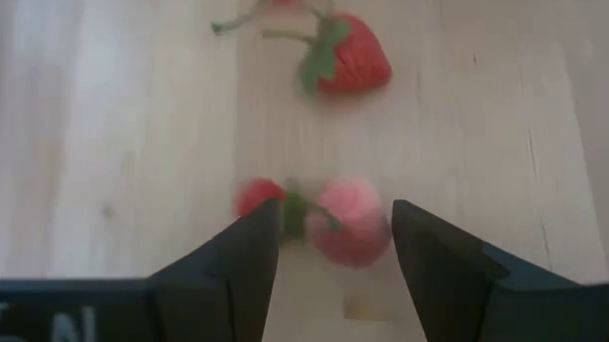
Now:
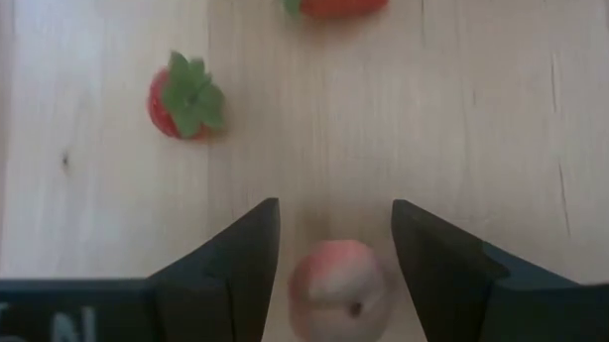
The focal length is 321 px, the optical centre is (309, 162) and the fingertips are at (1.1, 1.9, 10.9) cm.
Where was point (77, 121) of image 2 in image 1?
[118, 175]
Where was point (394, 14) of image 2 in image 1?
[395, 90]
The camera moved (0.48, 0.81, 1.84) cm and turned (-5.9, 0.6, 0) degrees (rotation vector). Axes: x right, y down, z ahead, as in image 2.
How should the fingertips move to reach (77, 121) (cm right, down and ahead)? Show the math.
Same point in image 1: (118, 175)
Lens distortion: small
Without the rotation = (118, 175) rotated by (5.9, -0.6, 0) degrees = (113, 142)
Parallax in x = 113 - 77 = 36 px
Pixels from centre = 113 - 309 = -196 px
Depth = (focal length * move right - pixels from centre * move ahead) / parallax = (321 * 0.48 - (-196) * 1.84) / 36 = (154.08 - (-360.64)) / 36 = 514.72 / 36 = 14.3 cm
Right of the camera: about -10.5 cm
Down from the camera: about -1.9 cm
Offset = (right, down, depth) - fingertips = (-10.5, -1.9, 14.3) - (1.1, 1.9, 10.9) = (-11.6, -3.8, 3.4) cm
Between the fingers? no
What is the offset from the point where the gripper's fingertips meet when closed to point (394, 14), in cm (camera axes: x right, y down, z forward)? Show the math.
Same point in image 1: (395, 90)
Lens distortion: small
Without the rotation = (395, 90) rotated by (5.9, -0.6, 0) degrees = (394, 55)
Parallax in y = 55 - 14 = 41 px
Pixels from centre = 55 - 162 = -107 px
Depth = (focal length * move down - pixels from centre * move ahead) / parallax = (321 * 0.81 - (-107) * 1.84) / 41 = (260.01 - (-196.88)) / 41 = 456.89 / 41 = 11.1 cm
Right of the camera = (x - centre x) * depth / focal length = (394 - 309) * 11.1 / 321 = 2.9 cm
Down from the camera = (y - centre y) * depth / focal length = (14 - 162) * 11.1 / 321 = -5.1 cm
Offset = (right, down, depth) - fingertips = (2.9, -5.1, 11.1) - (1.1, 1.9, 10.9) = (1.8, -7.0, 0.2) cm
Between the fingers? no
